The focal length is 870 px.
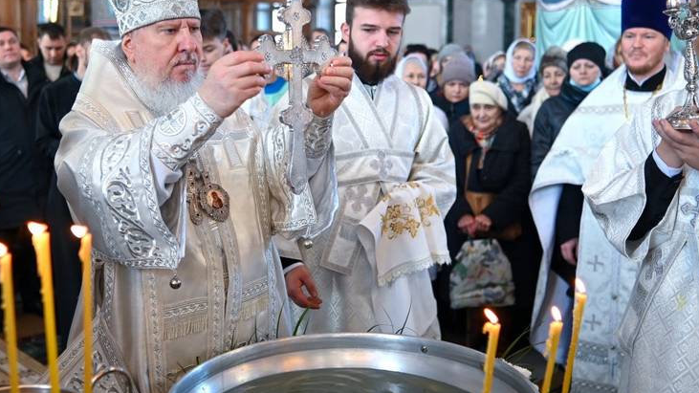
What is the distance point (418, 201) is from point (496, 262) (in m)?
1.56

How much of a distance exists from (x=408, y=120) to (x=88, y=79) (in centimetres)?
152

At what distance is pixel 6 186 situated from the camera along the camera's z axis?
5.19 meters

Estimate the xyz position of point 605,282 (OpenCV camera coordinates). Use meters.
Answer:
(1.10, 0.37, 3.73)

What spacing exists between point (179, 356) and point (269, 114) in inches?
69.9

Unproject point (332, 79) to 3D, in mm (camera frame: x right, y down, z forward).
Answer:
(-36, -245, 1829)

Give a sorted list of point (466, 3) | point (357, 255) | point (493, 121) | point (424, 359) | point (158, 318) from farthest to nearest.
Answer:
point (466, 3), point (493, 121), point (357, 255), point (158, 318), point (424, 359)

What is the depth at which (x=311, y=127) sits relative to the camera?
6.59 feet

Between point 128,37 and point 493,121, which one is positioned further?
point 493,121

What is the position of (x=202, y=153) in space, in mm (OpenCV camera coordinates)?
(-352, -103, 2078)

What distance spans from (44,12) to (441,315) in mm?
9419

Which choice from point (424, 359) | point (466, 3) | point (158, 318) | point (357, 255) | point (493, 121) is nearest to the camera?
point (424, 359)

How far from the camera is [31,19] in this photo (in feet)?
40.5

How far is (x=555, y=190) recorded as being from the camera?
13.2 feet

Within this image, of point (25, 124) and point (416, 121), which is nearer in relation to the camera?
point (416, 121)

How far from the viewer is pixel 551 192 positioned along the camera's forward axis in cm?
404

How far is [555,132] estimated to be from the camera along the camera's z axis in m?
4.50

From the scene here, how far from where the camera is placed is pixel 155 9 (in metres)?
2.01

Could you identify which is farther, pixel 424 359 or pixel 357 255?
pixel 357 255

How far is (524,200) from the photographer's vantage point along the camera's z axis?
4.58 metres

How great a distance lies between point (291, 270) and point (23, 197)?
3263 mm

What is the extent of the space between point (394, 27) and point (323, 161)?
1233 millimetres

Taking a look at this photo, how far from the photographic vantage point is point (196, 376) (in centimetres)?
145
